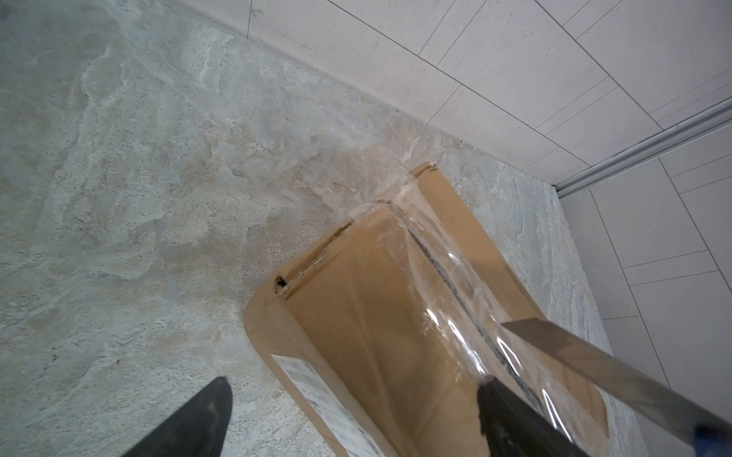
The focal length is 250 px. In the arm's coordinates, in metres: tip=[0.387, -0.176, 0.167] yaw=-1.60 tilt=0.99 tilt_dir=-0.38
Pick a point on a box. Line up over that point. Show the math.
Box: at (374, 332)
Spot straight below the gripper: (351, 391)
Offset right in the image: about 0.008 m
Offset up in the image: about 0.019 m
Image right, in the arm's axes = (cos(yaw), sin(yaw)) = (cos(-1.60), sin(-1.60)) = (-0.029, -1.000)
Image up, in the arm's axes = (-sin(yaw), cos(yaw)) = (1.000, -0.029)
Move = offset right * image right + offset up * image up = 0.008 * (-0.029, -1.000) + 0.019 * (1.000, -0.029) = (0.019, -0.009) m
Target = tip + move = (0.387, -0.176) + (0.019, -0.009) = (0.406, -0.185) m
Length of the move = sqrt(0.019^2 + (-0.009)^2) = 0.021 m
Lined up to begin with (within 0.02 m)? 0.021 >= 0.02, so no
